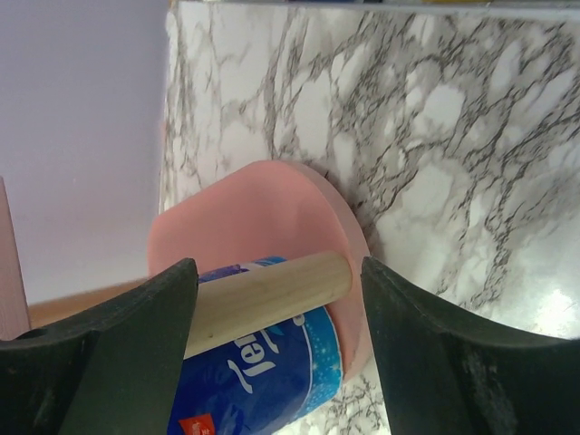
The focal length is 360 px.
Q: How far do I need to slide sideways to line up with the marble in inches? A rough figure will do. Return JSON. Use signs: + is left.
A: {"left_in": -3}
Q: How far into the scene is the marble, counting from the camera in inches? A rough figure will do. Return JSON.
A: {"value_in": 7}
